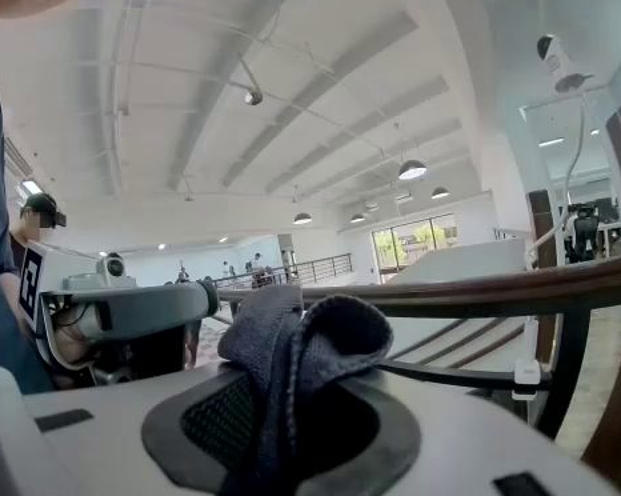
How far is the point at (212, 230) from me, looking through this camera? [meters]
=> 5.19 metres
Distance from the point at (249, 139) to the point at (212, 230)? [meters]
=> 2.63 metres
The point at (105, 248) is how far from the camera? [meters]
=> 3.52 metres
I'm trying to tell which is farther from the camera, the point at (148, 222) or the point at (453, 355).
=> the point at (148, 222)
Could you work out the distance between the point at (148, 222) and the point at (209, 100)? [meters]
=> 3.50 metres
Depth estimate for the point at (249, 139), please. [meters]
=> 3.96 metres
